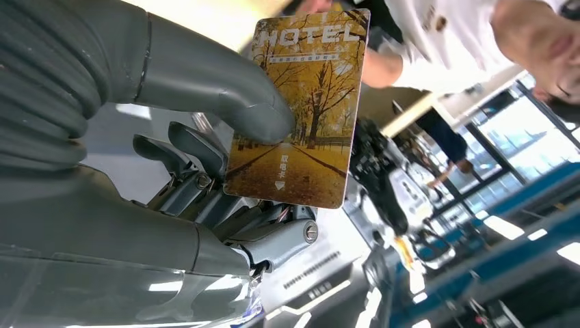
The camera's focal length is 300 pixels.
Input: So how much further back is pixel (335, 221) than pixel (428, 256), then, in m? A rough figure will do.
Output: 5.6 m
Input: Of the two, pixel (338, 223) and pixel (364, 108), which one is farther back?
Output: Pixel (338, 223)
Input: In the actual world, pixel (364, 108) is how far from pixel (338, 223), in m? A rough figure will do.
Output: 4.9 m
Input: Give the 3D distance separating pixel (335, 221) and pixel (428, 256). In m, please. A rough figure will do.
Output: 5.6 m
